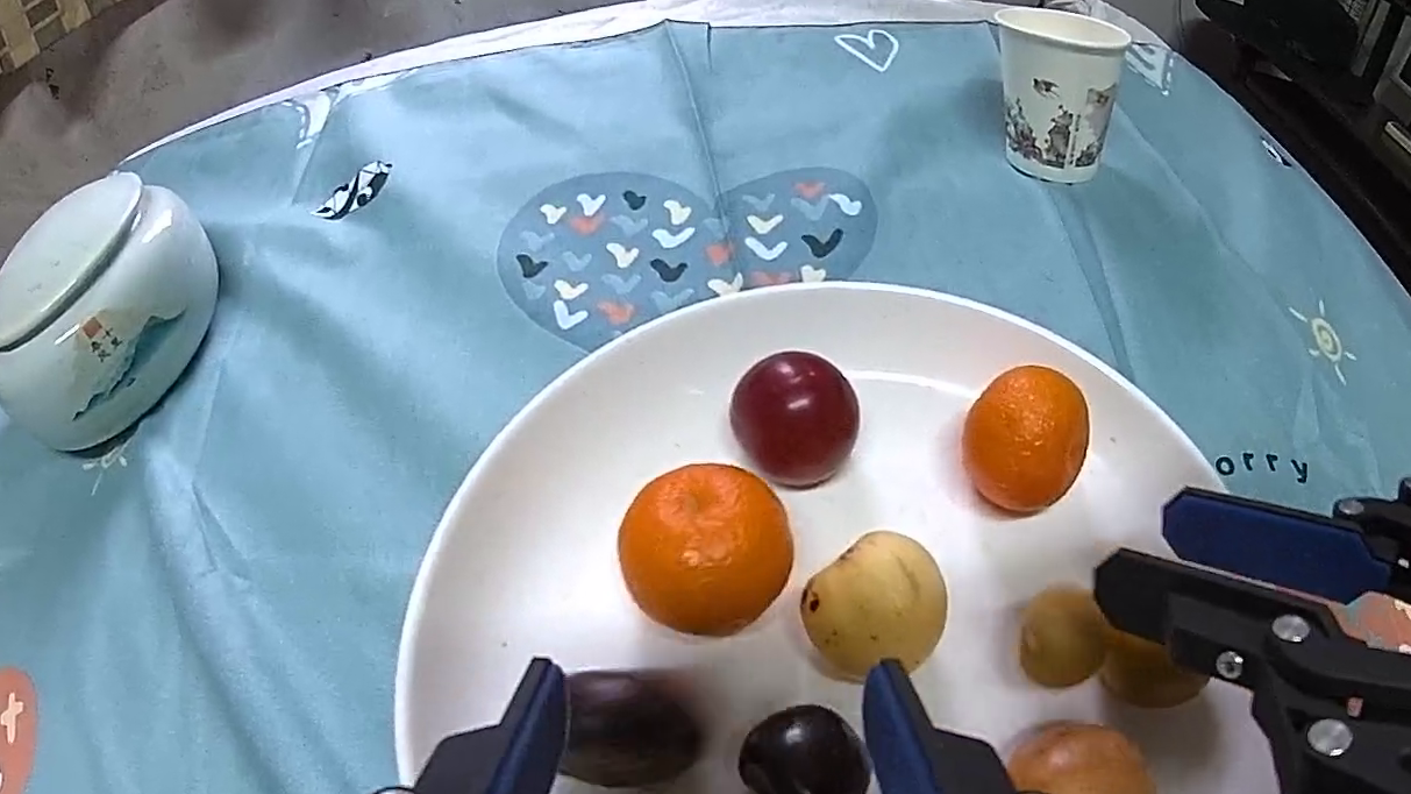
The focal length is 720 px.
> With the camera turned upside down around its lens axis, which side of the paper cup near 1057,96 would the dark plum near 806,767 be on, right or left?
right
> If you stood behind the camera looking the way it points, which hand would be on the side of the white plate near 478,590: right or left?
left
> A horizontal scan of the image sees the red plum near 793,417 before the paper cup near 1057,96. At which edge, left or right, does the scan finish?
right
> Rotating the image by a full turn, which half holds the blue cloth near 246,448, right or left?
left
